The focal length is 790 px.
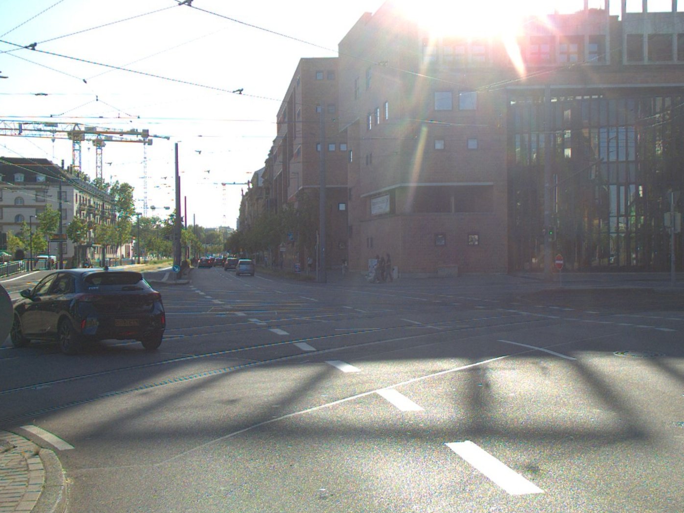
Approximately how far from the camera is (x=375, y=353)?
13.0 m

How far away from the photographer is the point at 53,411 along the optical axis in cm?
901

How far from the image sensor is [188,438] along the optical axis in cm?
697

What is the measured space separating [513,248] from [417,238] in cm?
702

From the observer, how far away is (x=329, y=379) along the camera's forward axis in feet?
33.4

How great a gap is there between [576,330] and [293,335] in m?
5.81

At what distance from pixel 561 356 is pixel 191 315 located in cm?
1346

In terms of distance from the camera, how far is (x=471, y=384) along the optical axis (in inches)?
377

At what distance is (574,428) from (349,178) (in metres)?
66.4

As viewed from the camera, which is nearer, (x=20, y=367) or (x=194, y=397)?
(x=194, y=397)

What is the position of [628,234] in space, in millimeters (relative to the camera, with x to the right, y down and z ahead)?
(19668, -1410, 53276)

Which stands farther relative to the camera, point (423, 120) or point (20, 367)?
point (423, 120)

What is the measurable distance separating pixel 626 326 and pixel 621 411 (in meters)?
8.99

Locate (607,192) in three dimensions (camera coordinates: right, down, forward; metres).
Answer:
(18.34, -4.23, 53.72)

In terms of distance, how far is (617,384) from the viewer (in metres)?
9.26

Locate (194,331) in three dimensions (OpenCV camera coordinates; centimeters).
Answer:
(-327, 161, 1776)

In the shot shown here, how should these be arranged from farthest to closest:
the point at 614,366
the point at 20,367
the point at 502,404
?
the point at 20,367, the point at 614,366, the point at 502,404

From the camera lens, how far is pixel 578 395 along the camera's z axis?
28.6 ft

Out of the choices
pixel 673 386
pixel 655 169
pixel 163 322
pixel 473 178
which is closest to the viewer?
pixel 673 386

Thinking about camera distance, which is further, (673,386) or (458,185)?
(458,185)

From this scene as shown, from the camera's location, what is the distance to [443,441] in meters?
6.71

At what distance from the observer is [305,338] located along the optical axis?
15979mm

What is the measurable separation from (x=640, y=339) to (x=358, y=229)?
58393 millimetres
